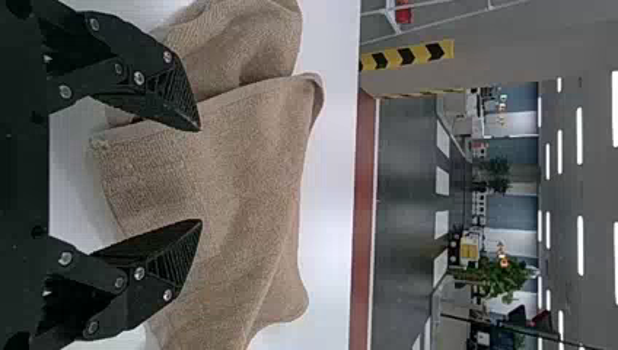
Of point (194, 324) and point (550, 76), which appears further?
point (550, 76)

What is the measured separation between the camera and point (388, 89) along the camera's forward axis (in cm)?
278.2

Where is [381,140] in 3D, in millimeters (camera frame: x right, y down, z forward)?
(726, -355, 3415)

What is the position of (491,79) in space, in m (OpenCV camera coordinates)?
(1.375, -0.727, 2.425)

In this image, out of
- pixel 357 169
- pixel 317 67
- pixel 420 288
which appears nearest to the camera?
pixel 317 67

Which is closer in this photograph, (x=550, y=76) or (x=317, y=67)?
(x=317, y=67)

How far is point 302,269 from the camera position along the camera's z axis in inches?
18.49

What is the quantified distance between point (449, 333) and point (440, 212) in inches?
120.52

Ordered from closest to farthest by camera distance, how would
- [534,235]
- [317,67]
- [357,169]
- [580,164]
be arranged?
[317,67]
[357,169]
[580,164]
[534,235]

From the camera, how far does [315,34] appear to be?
516mm

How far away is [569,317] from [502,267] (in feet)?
6.784

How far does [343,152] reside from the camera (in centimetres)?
59.1

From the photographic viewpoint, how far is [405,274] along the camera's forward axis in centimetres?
439.8

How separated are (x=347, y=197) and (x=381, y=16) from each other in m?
2.022

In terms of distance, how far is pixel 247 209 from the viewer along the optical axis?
349mm

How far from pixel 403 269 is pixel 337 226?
4.039m

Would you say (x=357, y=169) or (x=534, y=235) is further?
(x=534, y=235)

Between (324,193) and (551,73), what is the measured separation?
256.9 centimetres

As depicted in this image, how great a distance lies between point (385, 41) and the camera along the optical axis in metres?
2.212

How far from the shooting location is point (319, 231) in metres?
0.516

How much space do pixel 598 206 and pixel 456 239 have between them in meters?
3.245

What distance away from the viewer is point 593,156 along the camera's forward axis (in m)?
6.085

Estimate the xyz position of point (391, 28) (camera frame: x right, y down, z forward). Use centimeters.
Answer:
(53.7, -100.6, 218.2)
